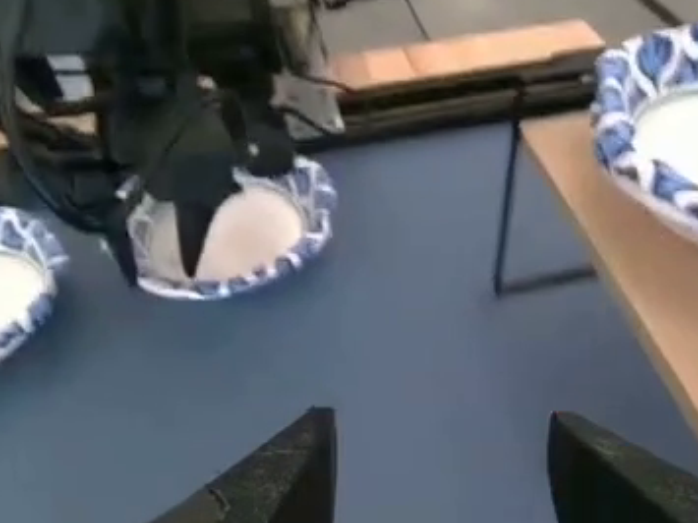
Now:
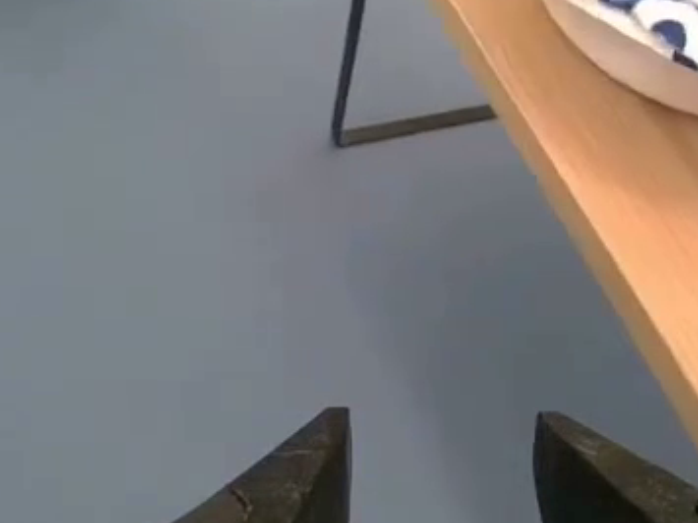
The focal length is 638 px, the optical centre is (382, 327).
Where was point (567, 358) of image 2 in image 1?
[690, 473]
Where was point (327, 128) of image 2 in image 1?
[488, 279]
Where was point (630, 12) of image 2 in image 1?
[671, 199]
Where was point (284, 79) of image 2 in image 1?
[455, 244]
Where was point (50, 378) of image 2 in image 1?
hidden
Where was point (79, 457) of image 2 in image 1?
hidden
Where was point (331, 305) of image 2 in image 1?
[482, 417]
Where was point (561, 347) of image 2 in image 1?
[685, 462]
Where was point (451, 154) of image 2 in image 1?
[590, 299]
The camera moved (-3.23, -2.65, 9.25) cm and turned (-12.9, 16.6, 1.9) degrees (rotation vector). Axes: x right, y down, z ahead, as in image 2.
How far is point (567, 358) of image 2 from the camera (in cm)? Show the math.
Same point in image 1: (690, 473)
Lens distortion: small
With the camera's turn undone = (690, 473) rotated by (12.9, -16.6, -1.9) degrees = (482, 314)
Disparity in x = 482 - 567 = -85 px
Pixels from centre = 482 - 382 = 100 px
Depth = (focal length · move right - pixels from centre · move ahead) / disparity = (638 · (-3.23) - 100 · 9.25) / (-85) = (-2060.74 - 925) / (-85) = -2985.74 / (-85) = 35.1 cm
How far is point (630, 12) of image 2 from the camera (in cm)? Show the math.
Same point in image 1: (671, 199)
Lens distortion: small
With the camera's turn undone = (671, 199) rotated by (12.9, -16.6, -1.9) degrees = (474, 50)
Disparity in x = 474 - 630 = -156 px
Pixels from centre = 474 - 382 = 92 px
Depth = (focal length · move right - pixels from centre · move ahead) / disparity = (638 · (-3.23) - 92 · 9.25) / (-156) = (-2060.74 - 851) / (-156) = -2911.74 / (-156) = 18.7 cm
